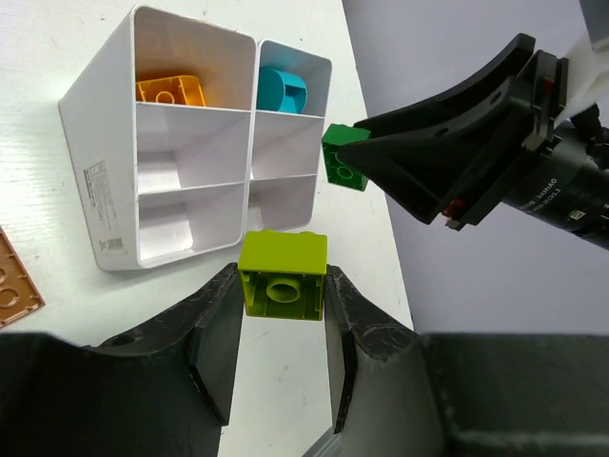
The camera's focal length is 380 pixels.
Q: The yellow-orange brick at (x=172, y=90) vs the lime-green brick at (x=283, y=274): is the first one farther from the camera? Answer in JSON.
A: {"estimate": true}
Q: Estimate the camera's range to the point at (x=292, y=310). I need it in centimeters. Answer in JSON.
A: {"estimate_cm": 15.2}
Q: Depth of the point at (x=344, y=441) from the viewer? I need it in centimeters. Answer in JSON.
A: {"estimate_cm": 8.2}
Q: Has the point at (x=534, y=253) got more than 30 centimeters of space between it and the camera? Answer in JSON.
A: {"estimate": true}
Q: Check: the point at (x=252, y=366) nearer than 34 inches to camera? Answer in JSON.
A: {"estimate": true}
